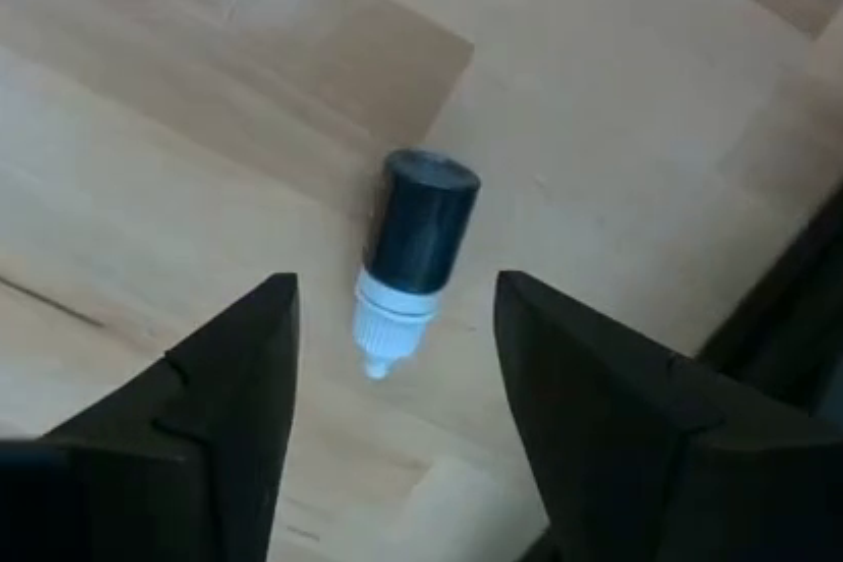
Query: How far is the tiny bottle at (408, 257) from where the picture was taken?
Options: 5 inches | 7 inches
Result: 5 inches
